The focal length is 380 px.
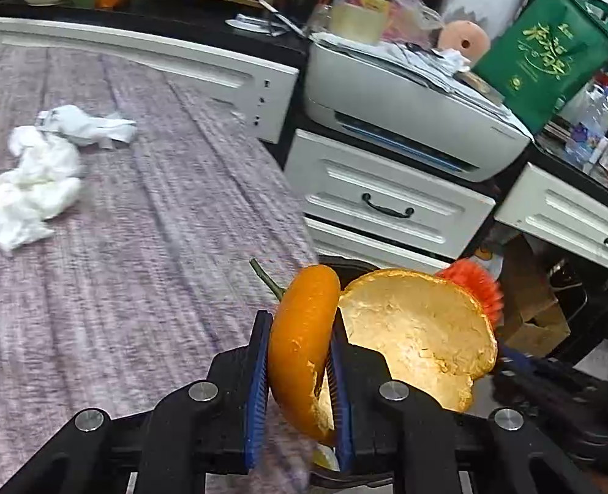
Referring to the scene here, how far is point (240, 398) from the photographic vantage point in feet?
0.26

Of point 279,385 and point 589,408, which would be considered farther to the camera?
point 589,408

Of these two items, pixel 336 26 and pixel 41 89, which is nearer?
pixel 41 89

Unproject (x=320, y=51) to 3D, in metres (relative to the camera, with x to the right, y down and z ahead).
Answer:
(0.027, -0.307, 0.535)

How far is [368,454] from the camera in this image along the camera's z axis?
0.211 ft

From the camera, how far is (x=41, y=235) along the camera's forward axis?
0.20 meters

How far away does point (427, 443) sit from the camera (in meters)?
0.06

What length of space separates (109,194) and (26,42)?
2.176ft

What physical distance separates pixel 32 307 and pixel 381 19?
66.7 cm

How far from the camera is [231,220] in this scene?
270 mm

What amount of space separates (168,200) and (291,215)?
0.10 m

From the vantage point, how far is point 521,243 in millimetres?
1108

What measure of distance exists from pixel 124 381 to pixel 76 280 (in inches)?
2.81

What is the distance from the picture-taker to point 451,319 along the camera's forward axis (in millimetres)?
142

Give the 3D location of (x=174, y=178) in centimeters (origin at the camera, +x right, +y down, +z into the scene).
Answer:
(-10.4, -5.4, 28.6)

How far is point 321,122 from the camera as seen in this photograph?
640mm

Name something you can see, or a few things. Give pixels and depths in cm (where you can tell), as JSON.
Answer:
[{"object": "printer", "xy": [421, 114], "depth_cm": 56.7}, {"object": "orange peel", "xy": [378, 347]}, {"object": "table", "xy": [22, 335], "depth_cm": 15.3}]

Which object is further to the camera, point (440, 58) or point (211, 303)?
point (440, 58)
